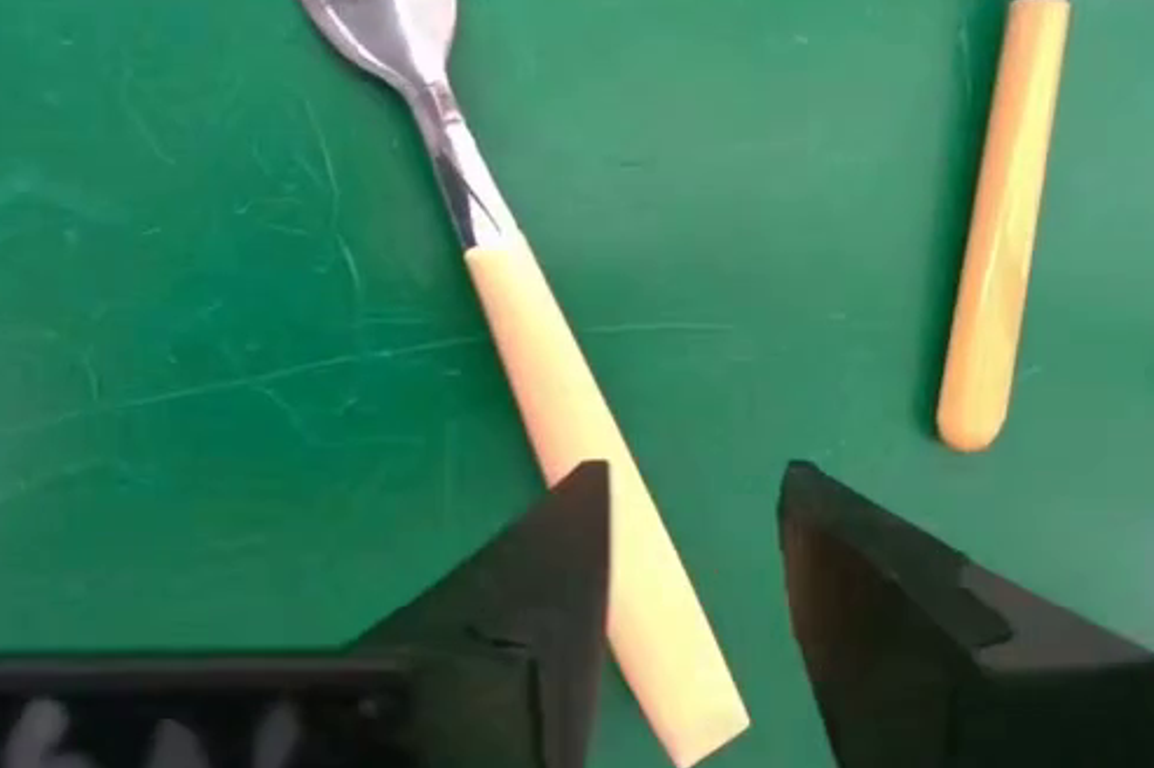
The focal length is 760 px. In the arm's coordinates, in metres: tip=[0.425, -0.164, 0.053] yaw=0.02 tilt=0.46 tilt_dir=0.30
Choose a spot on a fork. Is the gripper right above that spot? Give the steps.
Fork: pixel (553, 403)
Going straight down, the gripper lands at: (601, 429)
Error right in the picture ≈ -0.015 m
Error up in the picture ≈ 0.011 m
Picture right, in the arm's axes = (cos(yaw), sin(yaw)) = (cos(0.02), sin(0.02)) = (1.000, 0.020)
Picture up, in the arm's axes = (-sin(yaw), cos(yaw)) = (-0.020, 1.000)
Move = error right × picture right + error up × picture up = -0.015 × (1.000, 0.020) + 0.011 × (-0.020, 1.000) = (-0.015, 0.011) m
New position = tip + move = (0.425, -0.164) + (-0.015, 0.011) = (0.410, -0.153) m
Length of the move = √((-0.015)² + 0.011²) = 0.019 m
Lined up (within 0.02 m)? 0.019 < 0.02, so yes
